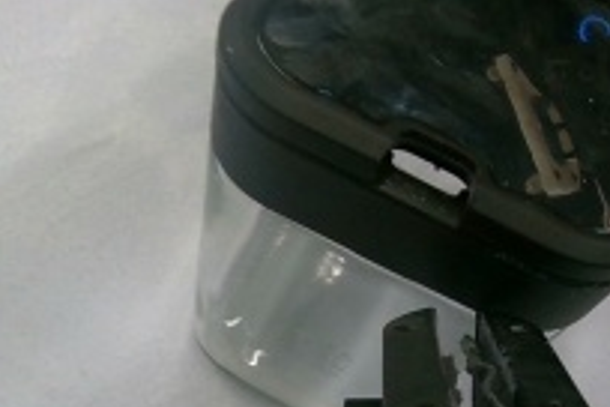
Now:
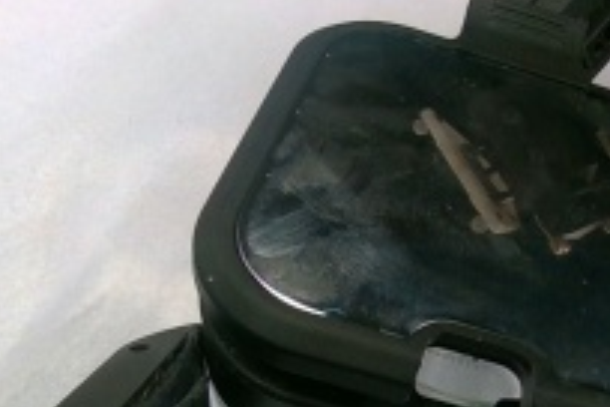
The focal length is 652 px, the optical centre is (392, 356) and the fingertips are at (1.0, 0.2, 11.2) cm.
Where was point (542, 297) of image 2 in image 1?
[501, 127]
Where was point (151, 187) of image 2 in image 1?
[175, 55]
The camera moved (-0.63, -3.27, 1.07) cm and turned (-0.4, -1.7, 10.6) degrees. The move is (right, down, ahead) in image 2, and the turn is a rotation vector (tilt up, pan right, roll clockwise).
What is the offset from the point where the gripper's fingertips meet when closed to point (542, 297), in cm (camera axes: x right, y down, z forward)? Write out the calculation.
Match in image 1: (501, 127)
Lens distortion: small
With the camera's turn undone = (501, 127) rotated by (0.4, 1.7, -10.6) degrees = (476, 103)
Disparity in y = 103 - 297 = -194 px
Pixels from centre = 103 - 356 = -253 px
Depth = (focal length * move down - pixels from centre * move ahead) / disparity = (652 * (-3.27) - (-253) * 1.07) / (-194) = (-2132.04 - (-270.71)) / (-194) = -1861.33 / (-194) = 9.6 cm
Right of the camera = (x - centre x) * depth / focal length = (542 - 392) * 9.6 / 652 = 2.2 cm
Down from the camera = (y - centre y) * depth / focal length = (297 - 356) * 9.6 / 652 = -0.9 cm
Offset = (right, down, depth) - fingertips = (2.2, -0.9, 9.6) - (1.0, 0.2, 11.2) = (1.2, -1.1, -1.6) cm
Between the fingers? maybe
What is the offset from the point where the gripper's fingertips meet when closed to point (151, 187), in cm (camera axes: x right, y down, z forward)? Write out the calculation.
Match in image 1: (175, 55)
Lens distortion: small
With the camera's turn undone = (175, 55) rotated by (0.4, 1.7, -10.6) degrees = (144, 96)
Disparity in y = 96 - 187 = -91 px
Pixels from centre = 96 - 356 = -260 px
Depth = (focal length * move down - pixels from centre * move ahead) / disparity = (652 * (-3.27) - (-260) * 1.07) / (-91) = (-2132.04 - (-278.2)) / (-91) = -1853.84 / (-91) = 20.4 cm
Right of the camera = (x - centre x) * depth / focal length = (151 - 392) * 20.4 / 652 = -7.5 cm
Down from the camera = (y - centre y) * depth / focal length = (187 - 356) * 20.4 / 652 = -5.3 cm
Offset = (right, down, depth) - fingertips = (-7.5, -5.3, 20.4) - (1.0, 0.2, 11.2) = (-8.5, -5.5, 9.2) cm
Between the fingers? no
